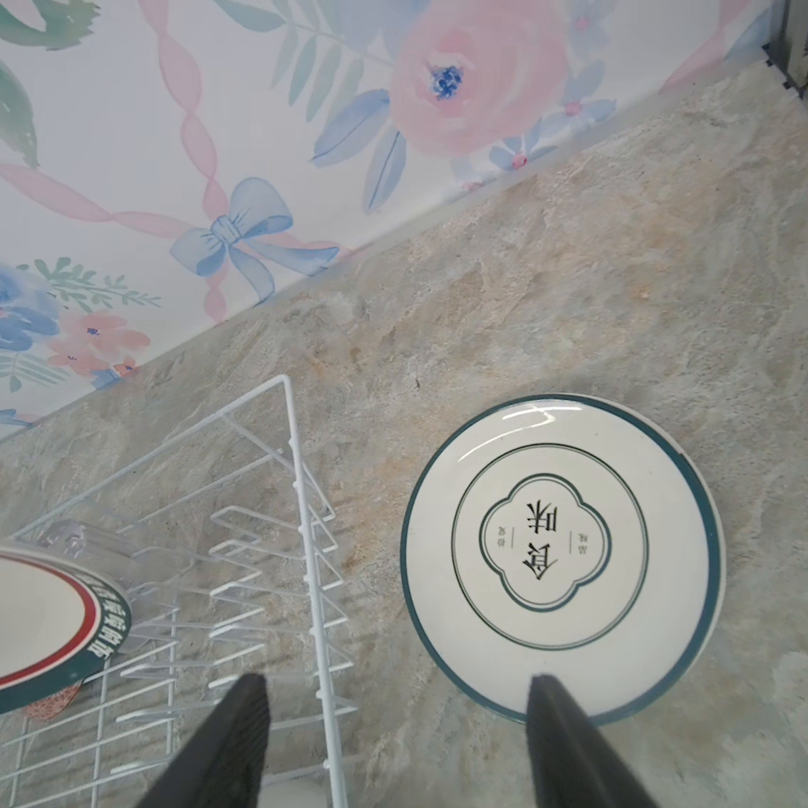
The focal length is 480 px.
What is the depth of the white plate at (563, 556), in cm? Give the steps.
True size ≈ 18.0 cm
Edges: (401, 552), (724, 563)
Size in pixels = √((724 - 401)² + (563 - 552)²) = 323 px
Distance from the camera = focal length · true size / size in pixels = 480 · 18.0 / 323 = 26.7 cm
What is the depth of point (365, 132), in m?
0.43
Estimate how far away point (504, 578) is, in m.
0.30
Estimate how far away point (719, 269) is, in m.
0.32
